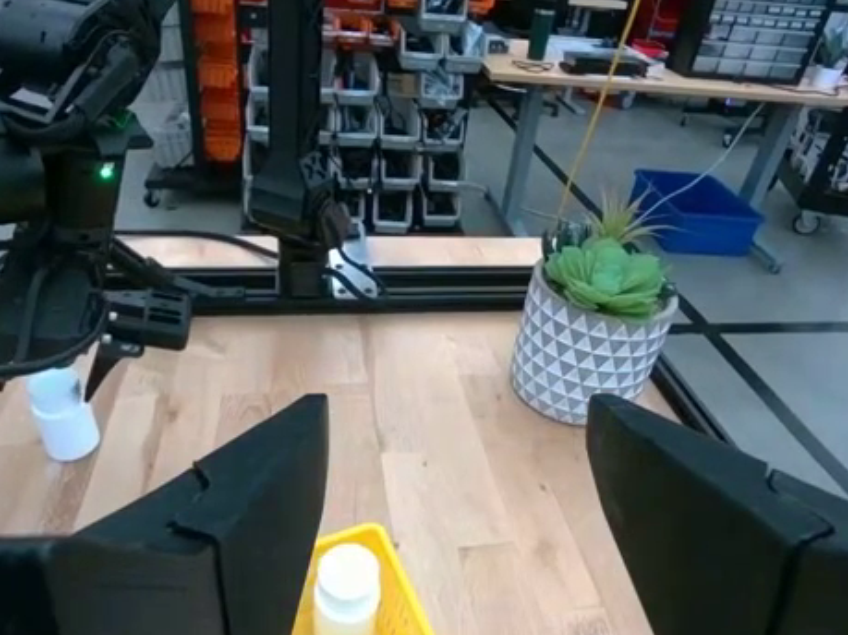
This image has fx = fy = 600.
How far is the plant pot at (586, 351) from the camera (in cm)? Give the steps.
Physical size ≈ 12.2 cm
Opposite edges: (517, 334), (652, 367)
Apparent size = √((652 - 517)² + (367 - 334)²) = 139 px
Depth = focal length · physical size / apparent size = 600 · 12.2 / 139 = 52.7 cm
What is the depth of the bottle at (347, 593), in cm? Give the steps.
Physical size ≈ 3.6 cm
Opposite edges: (314, 593), (379, 593)
Apparent size = 379 - 314 = 65 px
Depth = focal length · physical size / apparent size = 600 · 3.6 / 65 = 33.2 cm
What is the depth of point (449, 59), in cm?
214.1
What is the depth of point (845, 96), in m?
2.33
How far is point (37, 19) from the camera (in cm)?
32.1
